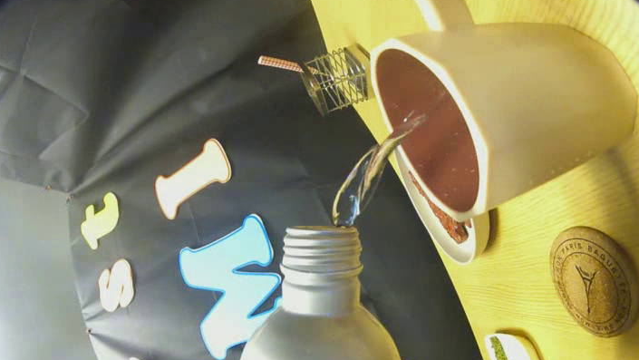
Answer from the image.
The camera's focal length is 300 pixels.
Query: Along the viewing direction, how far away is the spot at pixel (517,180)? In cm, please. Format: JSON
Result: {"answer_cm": 6.6}
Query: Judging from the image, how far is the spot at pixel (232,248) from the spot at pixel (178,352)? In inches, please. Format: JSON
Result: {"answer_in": 15.7}
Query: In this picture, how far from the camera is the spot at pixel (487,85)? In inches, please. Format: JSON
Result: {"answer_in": 2.3}
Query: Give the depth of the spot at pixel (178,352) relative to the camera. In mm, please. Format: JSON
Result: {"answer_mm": 628}
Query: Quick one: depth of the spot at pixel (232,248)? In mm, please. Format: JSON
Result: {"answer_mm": 685}
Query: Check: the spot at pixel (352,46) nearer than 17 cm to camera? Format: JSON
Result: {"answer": false}
